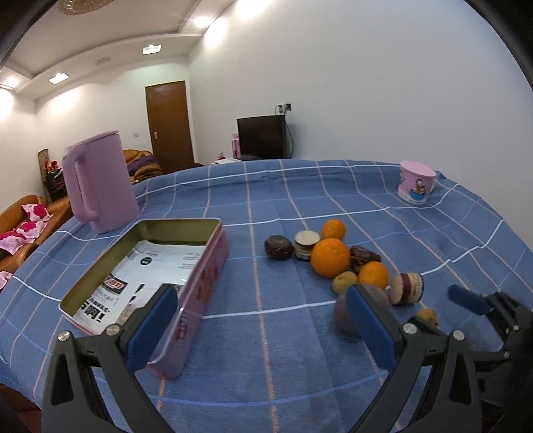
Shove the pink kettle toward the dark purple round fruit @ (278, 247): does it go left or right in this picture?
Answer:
Right.
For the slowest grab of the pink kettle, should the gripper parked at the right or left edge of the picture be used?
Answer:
Right.
